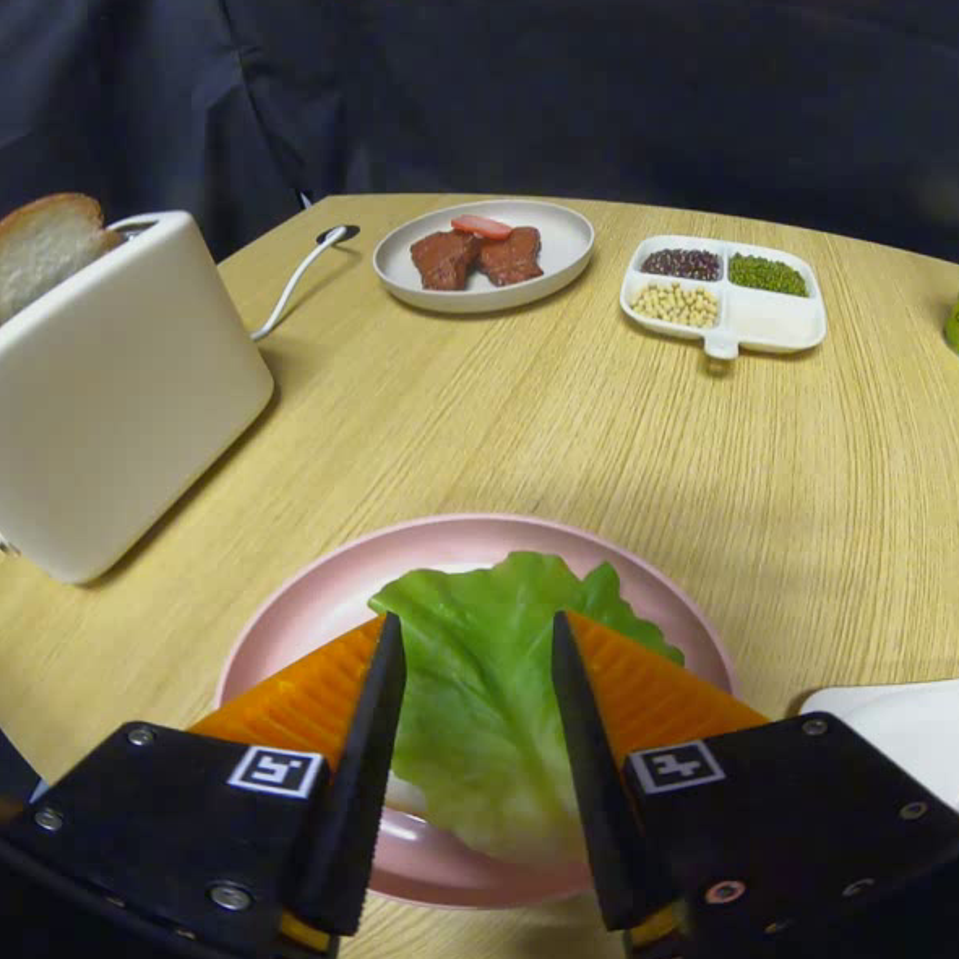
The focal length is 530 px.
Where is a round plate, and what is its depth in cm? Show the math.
Position in the image: (568, 231)
Opposite edges: (376, 270), (593, 242)
Size in pixels = sqrt((593 - 376)^2 + (270 - 242)^2) = 219 px
Physical size: about 19.9 cm
Depth = focal length * physical size / size in pixels = 530 * 19.9 / 219 = 48.2 cm
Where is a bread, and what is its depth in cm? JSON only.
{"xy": [49, 239], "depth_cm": 19.0}
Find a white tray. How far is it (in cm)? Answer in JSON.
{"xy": [769, 320], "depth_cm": 32.6}
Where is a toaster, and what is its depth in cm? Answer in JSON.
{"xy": [70, 417], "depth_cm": 21.3}
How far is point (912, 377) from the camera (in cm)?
27.6
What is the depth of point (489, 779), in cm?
12.6
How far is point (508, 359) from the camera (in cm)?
35.9
